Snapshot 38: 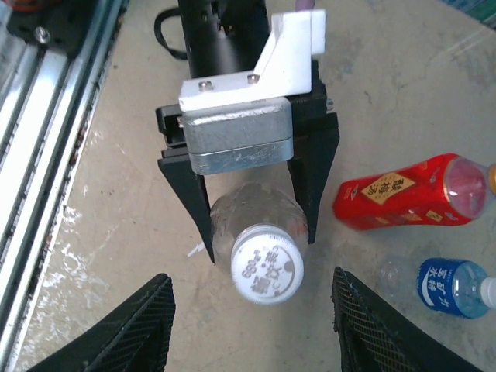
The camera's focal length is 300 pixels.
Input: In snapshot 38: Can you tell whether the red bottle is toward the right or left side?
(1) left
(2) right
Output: (2) right
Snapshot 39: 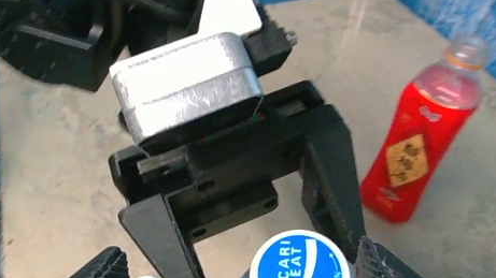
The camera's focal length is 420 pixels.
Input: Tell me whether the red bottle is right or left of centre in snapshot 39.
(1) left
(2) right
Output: (2) right
